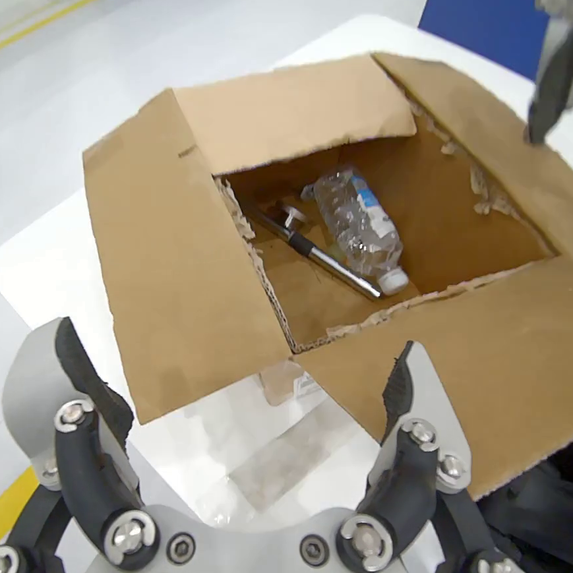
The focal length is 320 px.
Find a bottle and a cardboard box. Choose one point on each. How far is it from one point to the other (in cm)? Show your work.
Bottle: at (363, 231), depth ≈ 39.0 cm
Cardboard box: at (536, 337), depth ≈ 18.4 cm
Gap across the image ≈ 12.9 cm
Depth gap = 39.0 − 18.4 = 20.6 cm
Distance = √(gap across the image² + depth gap²) = √(12.9² + 20.6²) = 24.3 cm
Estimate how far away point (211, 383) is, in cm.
21.3
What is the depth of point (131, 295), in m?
0.251
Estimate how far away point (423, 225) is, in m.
0.347
